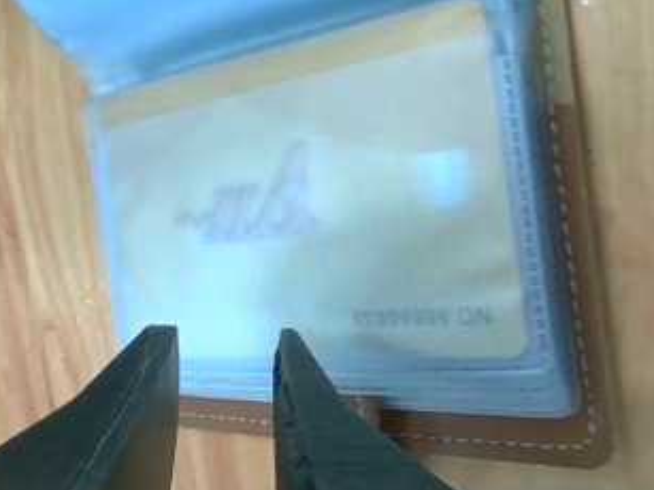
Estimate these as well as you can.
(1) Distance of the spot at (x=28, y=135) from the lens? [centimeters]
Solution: 21.5 cm
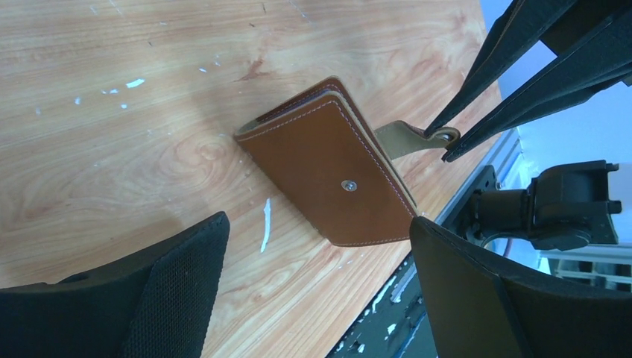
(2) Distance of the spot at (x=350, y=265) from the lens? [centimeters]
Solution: 25.9 cm
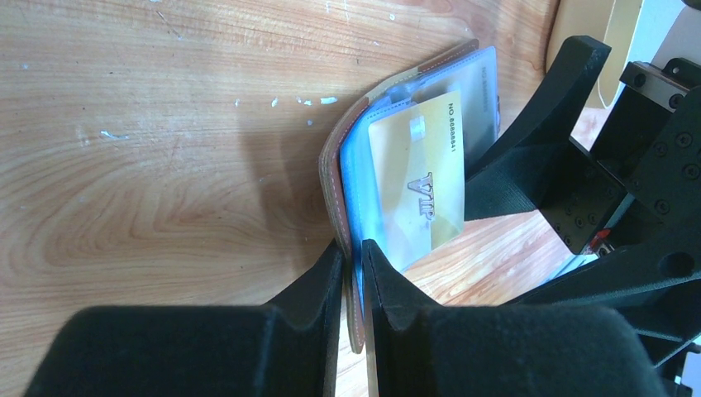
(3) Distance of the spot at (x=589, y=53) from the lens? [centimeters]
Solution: 16.0 cm
